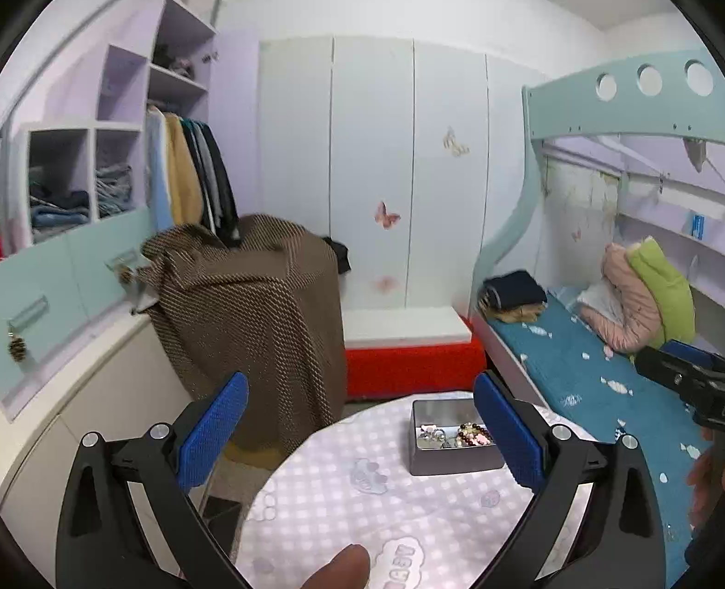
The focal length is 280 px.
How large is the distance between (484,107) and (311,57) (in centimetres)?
90.4

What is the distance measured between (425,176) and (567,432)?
1382mm

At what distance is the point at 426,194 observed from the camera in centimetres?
130.9

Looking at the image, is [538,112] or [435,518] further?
[538,112]

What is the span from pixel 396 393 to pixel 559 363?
77.5cm

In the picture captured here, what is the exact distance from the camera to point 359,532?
0.836 ft

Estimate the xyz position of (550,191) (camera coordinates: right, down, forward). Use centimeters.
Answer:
(107.3, -58.3, 128.1)

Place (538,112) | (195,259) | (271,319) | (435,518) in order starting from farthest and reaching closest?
(538,112), (195,259), (271,319), (435,518)

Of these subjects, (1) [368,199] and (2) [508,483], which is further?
(1) [368,199]

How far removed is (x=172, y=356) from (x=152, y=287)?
23.3 centimetres

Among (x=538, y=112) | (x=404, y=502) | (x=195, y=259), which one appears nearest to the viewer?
(x=404, y=502)

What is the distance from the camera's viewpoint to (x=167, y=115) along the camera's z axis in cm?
68.9

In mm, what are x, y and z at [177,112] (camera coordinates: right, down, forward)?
(-908, -890, 953)

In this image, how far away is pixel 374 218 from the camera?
4.436 feet

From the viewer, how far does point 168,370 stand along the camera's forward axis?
0.719 metres

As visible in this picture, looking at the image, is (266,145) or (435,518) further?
(266,145)

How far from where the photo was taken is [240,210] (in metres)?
1.226

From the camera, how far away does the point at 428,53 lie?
1.007 meters

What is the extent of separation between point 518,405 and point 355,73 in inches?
57.81

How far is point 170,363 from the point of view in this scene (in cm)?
73.4

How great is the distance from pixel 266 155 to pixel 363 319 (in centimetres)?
94.9

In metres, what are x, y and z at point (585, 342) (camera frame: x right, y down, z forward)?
(1.076, 0.232, 1.039)

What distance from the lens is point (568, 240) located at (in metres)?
1.387
